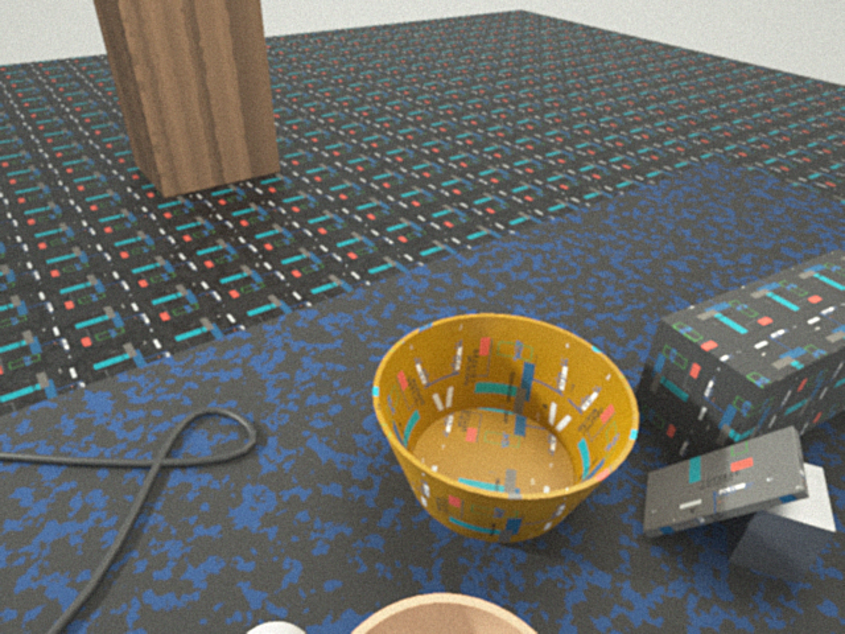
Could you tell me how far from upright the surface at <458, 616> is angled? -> Approx. 14 degrees
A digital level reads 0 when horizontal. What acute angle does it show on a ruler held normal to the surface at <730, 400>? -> Approx. 0 degrees
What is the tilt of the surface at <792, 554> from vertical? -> Approx. 0 degrees
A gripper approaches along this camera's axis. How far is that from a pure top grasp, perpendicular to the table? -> Approx. 54 degrees
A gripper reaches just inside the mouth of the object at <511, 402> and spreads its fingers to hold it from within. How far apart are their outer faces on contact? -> Approx. 0.161 meters
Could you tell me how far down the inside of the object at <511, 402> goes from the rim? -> Approx. 0.073 meters
